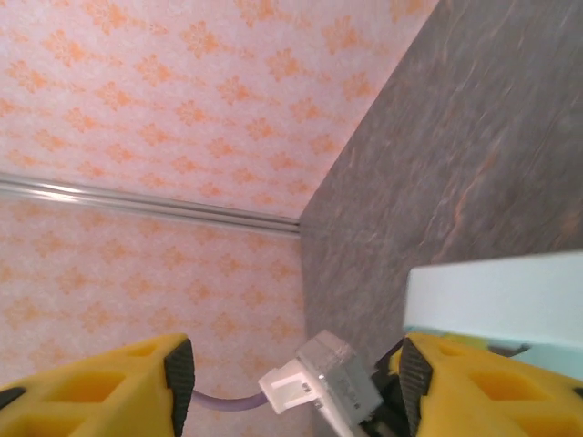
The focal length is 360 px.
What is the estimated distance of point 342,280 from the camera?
0.60m

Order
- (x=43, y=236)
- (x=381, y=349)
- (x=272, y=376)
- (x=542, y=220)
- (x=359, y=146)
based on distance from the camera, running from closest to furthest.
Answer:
1. (x=272, y=376)
2. (x=542, y=220)
3. (x=381, y=349)
4. (x=359, y=146)
5. (x=43, y=236)

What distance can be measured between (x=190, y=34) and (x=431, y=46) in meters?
0.33

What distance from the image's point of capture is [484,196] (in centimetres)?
34.0

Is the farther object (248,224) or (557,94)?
(248,224)

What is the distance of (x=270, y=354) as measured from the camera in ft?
2.45

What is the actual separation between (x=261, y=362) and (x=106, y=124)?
1.797ft

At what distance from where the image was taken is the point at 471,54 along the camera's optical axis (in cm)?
38.3

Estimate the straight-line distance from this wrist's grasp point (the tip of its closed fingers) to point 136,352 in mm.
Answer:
39

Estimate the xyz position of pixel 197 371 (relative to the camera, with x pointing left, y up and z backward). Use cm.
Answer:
(18.9, -30.1, -68.2)

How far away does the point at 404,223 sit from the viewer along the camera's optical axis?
45.7cm

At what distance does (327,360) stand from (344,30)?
456mm

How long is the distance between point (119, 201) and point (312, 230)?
1.425 ft

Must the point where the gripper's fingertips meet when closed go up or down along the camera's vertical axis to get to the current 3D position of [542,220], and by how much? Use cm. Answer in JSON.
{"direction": "up", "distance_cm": 3.1}

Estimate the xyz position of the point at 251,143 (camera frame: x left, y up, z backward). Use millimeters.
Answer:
(83, 138, -683)

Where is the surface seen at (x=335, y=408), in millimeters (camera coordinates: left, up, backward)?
(-22, -103, -190)

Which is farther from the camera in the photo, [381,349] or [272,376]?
[381,349]

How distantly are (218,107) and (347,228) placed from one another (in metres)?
0.30

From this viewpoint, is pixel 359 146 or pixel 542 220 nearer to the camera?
pixel 542 220

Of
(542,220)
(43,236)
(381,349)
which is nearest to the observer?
(542,220)

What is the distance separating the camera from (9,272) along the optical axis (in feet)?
2.18

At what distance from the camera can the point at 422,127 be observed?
1.478ft

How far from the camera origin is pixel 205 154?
70.6cm

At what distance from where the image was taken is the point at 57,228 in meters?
0.74

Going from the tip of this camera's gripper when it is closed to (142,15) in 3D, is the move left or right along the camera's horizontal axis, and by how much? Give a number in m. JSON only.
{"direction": "left", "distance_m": 0.204}

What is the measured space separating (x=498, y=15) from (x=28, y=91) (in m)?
0.67

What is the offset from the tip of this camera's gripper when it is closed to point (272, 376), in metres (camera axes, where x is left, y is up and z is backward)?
(0.014, -0.065, -0.126)
